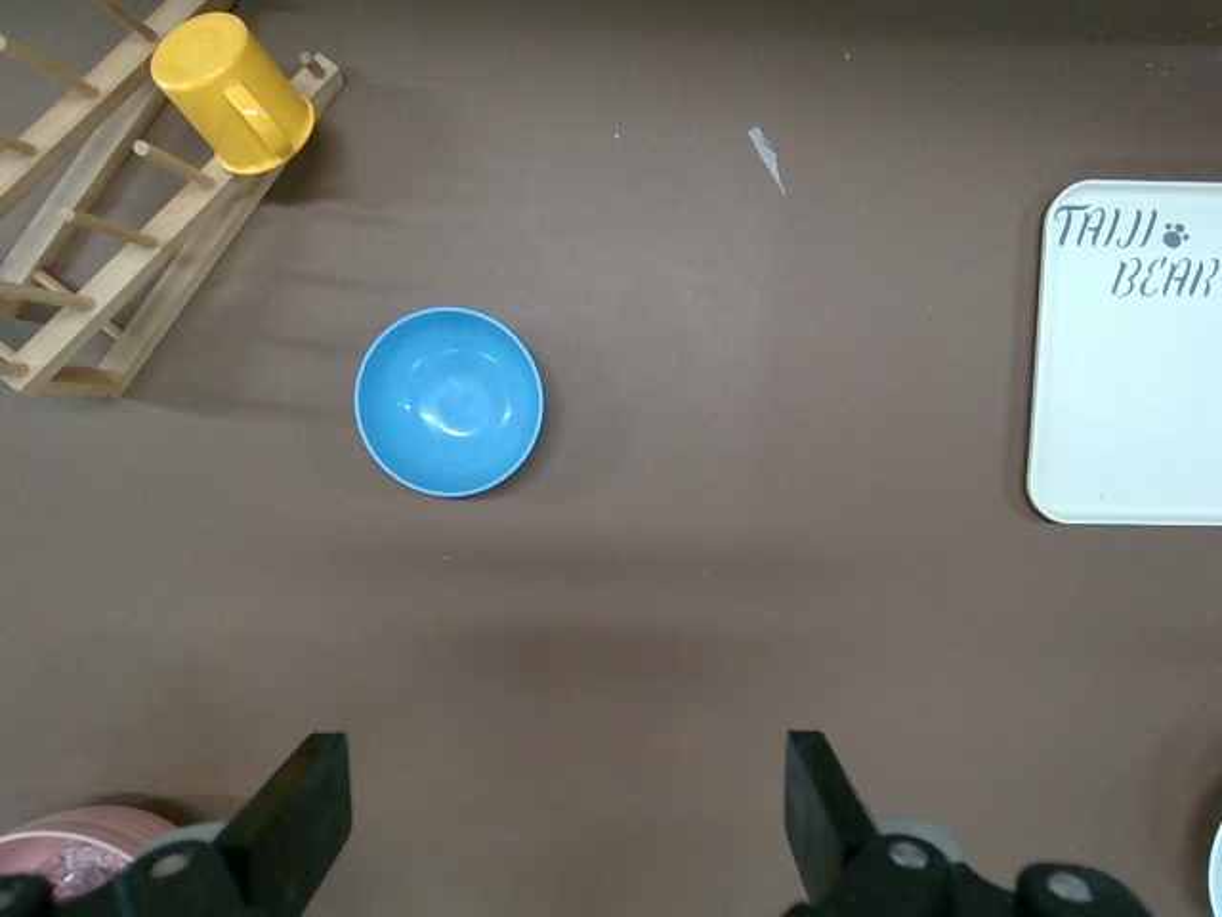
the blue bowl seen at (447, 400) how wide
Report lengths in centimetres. ~13.5 cm
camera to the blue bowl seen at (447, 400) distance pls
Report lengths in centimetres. ~56.4 cm
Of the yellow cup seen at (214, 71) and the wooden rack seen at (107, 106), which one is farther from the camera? The wooden rack
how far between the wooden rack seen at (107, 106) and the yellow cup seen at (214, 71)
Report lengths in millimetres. ~138 mm
